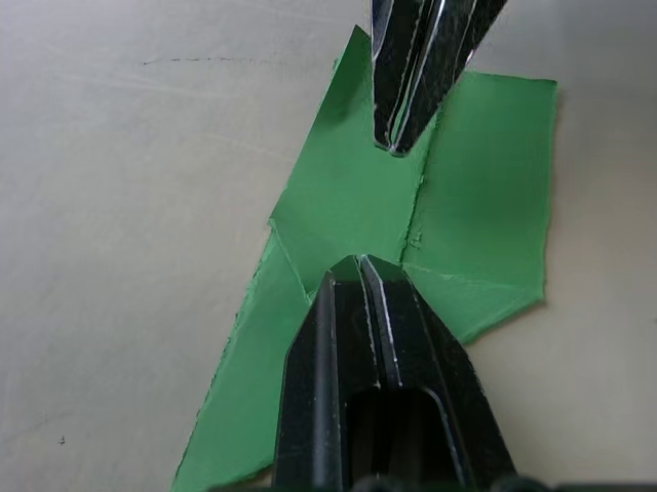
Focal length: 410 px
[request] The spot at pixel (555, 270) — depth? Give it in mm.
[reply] 108 mm
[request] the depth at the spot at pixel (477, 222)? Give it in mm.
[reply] 114 mm
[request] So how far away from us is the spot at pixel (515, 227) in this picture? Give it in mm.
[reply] 113 mm
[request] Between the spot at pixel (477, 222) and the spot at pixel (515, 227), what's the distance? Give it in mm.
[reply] 11 mm
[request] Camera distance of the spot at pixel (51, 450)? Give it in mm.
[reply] 90 mm
